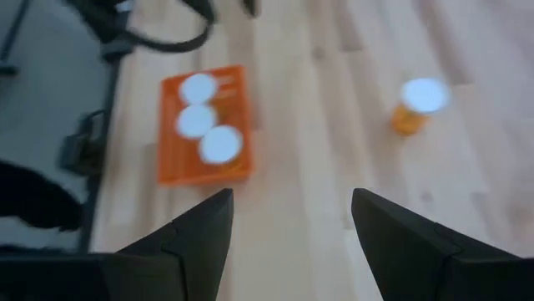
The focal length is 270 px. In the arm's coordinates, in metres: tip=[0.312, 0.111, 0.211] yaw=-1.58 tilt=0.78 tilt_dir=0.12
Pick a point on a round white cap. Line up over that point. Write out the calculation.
Round white cap: pixel (221, 142)
Where the gripper would land: (301, 244)
Error right in the picture ≈ -0.083 m
Error up in the picture ≈ 0.103 m
Picture right, in the arm's axes = (cos(yaw), sin(yaw)) = (cos(-1.58), sin(-1.58)) = (-0.009, -1.000)
Picture up, in the arm's axes = (-sin(yaw), cos(yaw)) = (1.000, -0.009)
Move = error right * picture right + error up * picture up = -0.083 * (-0.009, -1.000) + 0.103 * (1.000, -0.009) = (0.104, 0.082) m
Goal = tip + move = (0.312, 0.111) + (0.104, 0.082) = (0.416, 0.193) m
Length of the move = sqrt(0.104^2 + 0.082^2) = 0.132 m
Lined up to begin with (within 0.02 m)? 0.132 >= 0.02, so no
